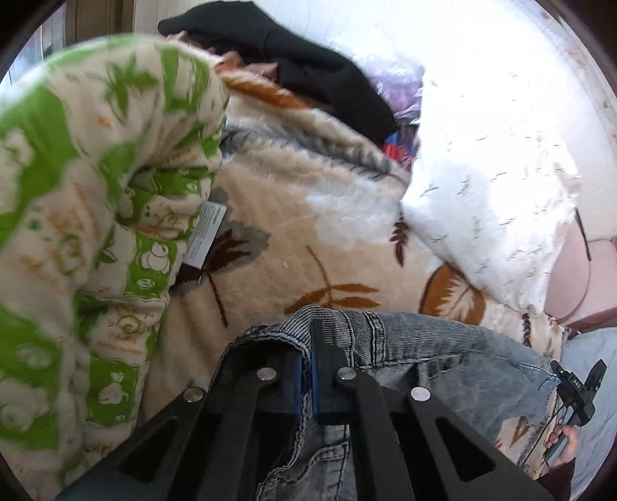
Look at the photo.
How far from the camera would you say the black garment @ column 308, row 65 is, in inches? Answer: About 8.4 in.
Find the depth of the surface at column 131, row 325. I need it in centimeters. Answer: About 12.8 cm.
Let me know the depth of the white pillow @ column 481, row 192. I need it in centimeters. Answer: About 20.5 cm.
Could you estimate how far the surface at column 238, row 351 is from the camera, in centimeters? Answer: About 11.0 cm.
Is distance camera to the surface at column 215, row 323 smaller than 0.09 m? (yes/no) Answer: No.
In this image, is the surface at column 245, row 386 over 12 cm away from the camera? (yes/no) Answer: No.
